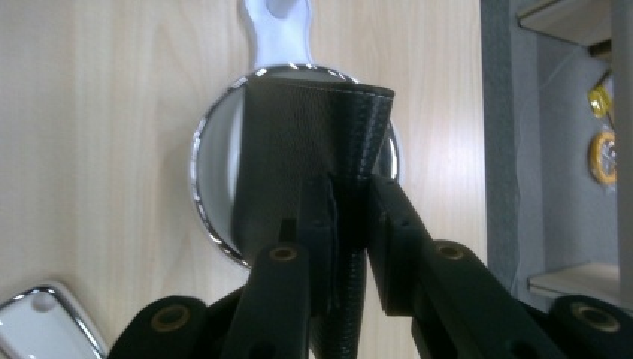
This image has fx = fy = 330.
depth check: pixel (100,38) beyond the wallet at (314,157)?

yes

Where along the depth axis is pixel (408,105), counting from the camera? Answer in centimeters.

34.3 centimeters

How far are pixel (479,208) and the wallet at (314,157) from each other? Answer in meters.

0.351 meters

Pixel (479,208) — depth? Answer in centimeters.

40.0 centimeters

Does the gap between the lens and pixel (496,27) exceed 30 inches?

yes

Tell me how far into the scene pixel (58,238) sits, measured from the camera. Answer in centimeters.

21.3 centimeters

